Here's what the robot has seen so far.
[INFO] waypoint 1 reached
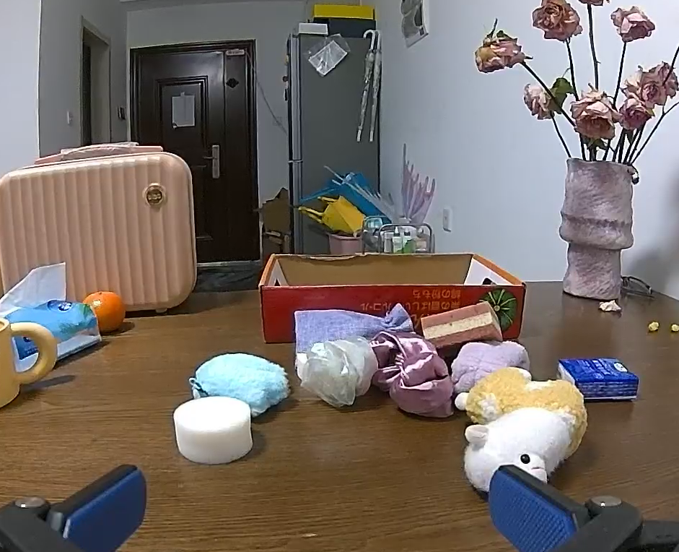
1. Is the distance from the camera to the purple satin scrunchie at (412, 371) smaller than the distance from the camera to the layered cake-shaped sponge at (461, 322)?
Yes
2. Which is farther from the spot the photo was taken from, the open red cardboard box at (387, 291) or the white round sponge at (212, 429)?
the open red cardboard box
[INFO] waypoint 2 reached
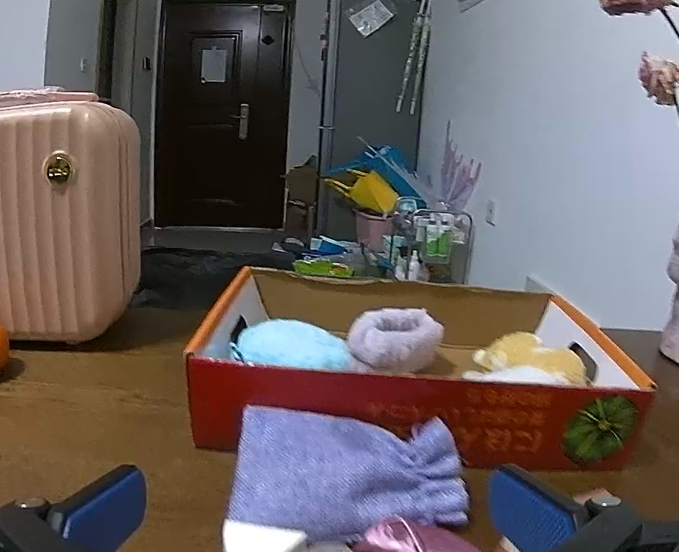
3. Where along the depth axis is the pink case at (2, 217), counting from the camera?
Depth: 43.2 centimeters.
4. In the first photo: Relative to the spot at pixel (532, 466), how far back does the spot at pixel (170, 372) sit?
by 23.9 centimeters
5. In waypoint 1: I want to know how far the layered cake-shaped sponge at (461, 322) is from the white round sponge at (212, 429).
Estimated: 26.0 centimeters.
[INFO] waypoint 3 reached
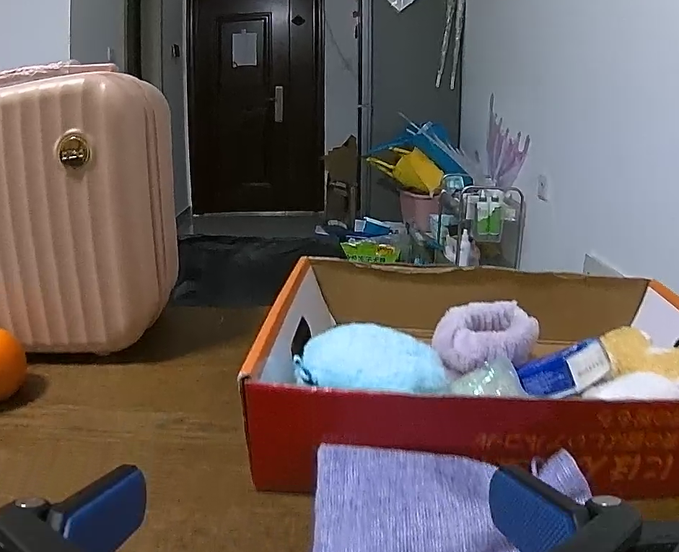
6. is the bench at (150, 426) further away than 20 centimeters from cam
Yes
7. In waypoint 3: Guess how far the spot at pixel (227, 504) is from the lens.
Close to 26.8 centimeters.
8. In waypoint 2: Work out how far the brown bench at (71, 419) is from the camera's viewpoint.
Around 36.7 centimeters.
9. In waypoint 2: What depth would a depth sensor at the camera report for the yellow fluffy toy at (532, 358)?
Roughly 41.3 centimeters from the viewpoint.
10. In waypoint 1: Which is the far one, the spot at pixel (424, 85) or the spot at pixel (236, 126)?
The spot at pixel (236, 126) is further away.
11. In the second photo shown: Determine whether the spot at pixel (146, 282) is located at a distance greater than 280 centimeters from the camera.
No
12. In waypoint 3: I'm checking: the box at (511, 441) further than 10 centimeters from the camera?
Yes
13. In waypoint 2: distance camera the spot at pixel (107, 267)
Somewhere near 47.6 centimeters.
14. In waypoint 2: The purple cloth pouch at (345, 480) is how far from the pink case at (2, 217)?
About 39.2 centimeters apart.
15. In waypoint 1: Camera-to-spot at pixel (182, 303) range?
Its depth is about 83.9 centimeters.
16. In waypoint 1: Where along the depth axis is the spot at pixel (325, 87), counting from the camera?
Approximately 325.1 centimeters.
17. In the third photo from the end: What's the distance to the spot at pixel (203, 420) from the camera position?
Estimated at 38.5 centimeters.
